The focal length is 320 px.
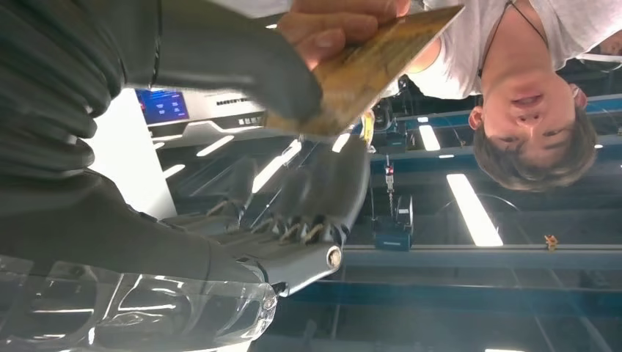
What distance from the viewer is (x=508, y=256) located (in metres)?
2.202

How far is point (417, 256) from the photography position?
7.981 ft

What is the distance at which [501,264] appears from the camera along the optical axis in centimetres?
223.5

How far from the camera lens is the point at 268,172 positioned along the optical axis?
4.533 m

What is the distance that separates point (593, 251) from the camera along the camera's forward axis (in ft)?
6.598

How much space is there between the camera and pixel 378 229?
7.373ft
